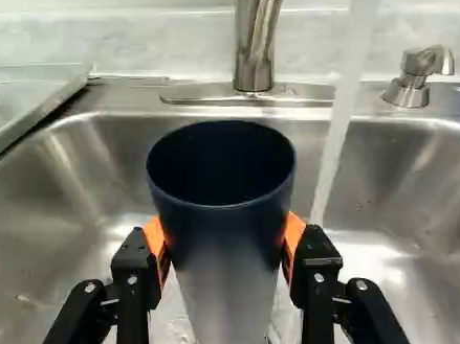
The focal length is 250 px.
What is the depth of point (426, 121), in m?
0.284
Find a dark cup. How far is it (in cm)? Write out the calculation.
Position in the image: (219, 174)
Edge pixels: (198, 337), (226, 120)
Size in the image = sqrt((226 - 198)^2 + (337 - 120)^2) = 219 px
Real size ≈ 14.5 cm
Distance from the camera = focal length * real size / size in the image = 250 * 14.5 / 219 = 16.6 cm
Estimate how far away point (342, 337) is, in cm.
30.4
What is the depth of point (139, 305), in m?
0.110
